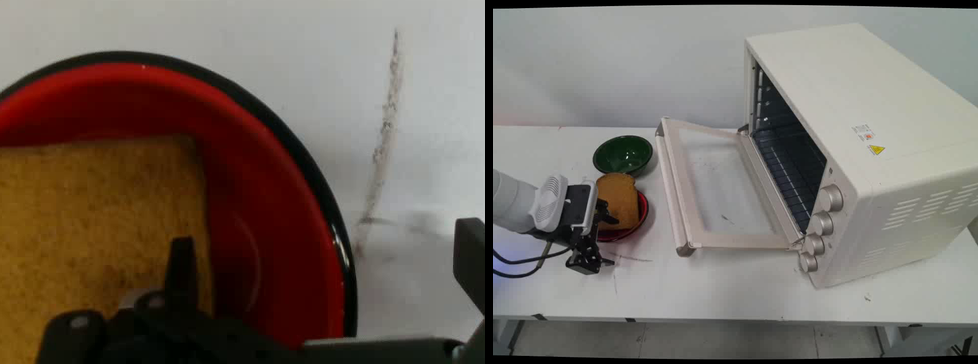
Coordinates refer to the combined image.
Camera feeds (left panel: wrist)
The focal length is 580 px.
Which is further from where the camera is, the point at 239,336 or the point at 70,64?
the point at 70,64

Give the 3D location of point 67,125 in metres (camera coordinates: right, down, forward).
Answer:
(-0.065, -0.021, 0.218)

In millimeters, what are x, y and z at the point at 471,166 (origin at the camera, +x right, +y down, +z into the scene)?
(90, -6, 235)

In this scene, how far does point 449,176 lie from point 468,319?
0.057m

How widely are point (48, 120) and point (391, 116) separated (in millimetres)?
134

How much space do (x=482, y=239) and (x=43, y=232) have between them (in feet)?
0.461

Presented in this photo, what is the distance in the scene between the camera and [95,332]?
121mm

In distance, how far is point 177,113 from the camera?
0.213 m

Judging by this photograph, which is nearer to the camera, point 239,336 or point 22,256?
point 239,336

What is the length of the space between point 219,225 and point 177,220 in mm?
29

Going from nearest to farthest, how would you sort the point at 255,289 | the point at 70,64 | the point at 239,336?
the point at 239,336
the point at 70,64
the point at 255,289

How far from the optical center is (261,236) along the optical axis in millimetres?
233

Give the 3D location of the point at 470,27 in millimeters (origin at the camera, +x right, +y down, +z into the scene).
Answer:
(89, -61, 234)

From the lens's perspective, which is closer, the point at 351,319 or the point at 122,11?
the point at 351,319

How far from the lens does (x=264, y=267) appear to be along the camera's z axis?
0.774 feet

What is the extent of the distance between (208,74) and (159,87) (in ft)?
0.058

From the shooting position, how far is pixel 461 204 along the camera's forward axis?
23.7cm

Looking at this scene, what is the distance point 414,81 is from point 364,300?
0.301ft

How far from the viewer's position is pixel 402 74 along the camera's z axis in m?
0.240

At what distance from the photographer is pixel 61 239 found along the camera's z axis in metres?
0.204

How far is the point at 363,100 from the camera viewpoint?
24.4cm

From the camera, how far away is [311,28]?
247 millimetres

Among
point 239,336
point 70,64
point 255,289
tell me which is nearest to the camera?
point 239,336
